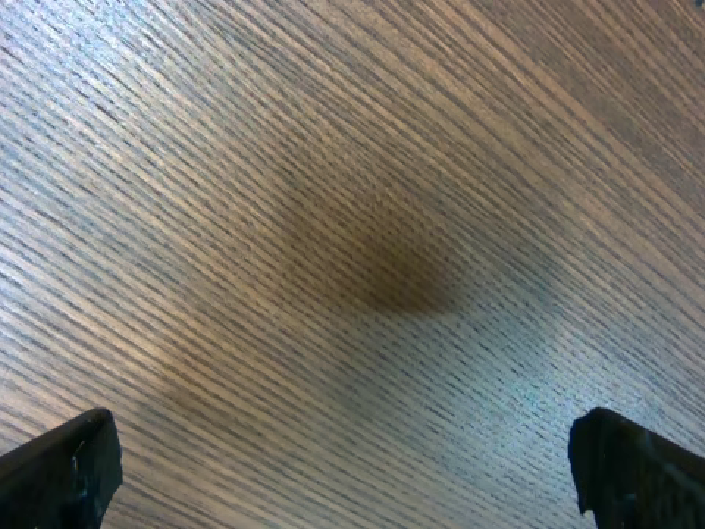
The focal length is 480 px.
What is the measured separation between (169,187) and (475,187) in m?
0.069

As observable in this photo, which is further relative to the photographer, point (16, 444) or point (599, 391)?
point (599, 391)

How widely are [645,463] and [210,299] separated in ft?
0.296

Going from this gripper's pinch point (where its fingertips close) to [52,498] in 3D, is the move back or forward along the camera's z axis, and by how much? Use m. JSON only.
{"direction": "back", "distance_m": 0.020}

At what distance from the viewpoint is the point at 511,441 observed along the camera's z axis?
13.4cm

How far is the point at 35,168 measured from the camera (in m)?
0.098

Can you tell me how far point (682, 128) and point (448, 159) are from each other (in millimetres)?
62

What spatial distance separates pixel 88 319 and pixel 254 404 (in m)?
0.043

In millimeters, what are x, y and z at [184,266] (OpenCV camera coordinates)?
(-38, 0, 108)

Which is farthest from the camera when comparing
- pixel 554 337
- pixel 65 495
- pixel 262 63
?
pixel 554 337

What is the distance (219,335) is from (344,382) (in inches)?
1.31

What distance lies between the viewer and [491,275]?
120 millimetres

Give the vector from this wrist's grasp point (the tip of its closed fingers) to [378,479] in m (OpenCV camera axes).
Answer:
(0.008, 0.025, 0.035)

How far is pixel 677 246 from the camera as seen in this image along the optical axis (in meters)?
0.127

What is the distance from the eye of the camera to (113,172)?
0.329 feet

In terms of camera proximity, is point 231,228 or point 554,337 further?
point 554,337

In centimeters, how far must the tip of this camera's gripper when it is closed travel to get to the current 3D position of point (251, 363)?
3.3

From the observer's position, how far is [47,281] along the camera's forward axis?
10.4 cm

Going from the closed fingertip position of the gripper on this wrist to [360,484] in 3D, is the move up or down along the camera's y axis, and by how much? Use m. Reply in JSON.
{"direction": "down", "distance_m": 0.026}

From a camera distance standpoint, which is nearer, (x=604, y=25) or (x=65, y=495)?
(x=65, y=495)

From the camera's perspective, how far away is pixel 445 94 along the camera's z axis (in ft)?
0.351

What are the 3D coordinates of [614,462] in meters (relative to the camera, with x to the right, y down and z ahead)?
(0.046, 0.035, 0.083)

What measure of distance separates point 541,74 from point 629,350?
8.0 centimetres

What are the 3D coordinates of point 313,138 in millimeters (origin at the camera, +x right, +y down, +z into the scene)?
(-9, -28, 105)

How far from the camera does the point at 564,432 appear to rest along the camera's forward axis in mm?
136

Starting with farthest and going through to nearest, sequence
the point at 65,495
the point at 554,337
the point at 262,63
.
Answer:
the point at 554,337 > the point at 262,63 > the point at 65,495

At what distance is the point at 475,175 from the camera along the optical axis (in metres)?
0.113
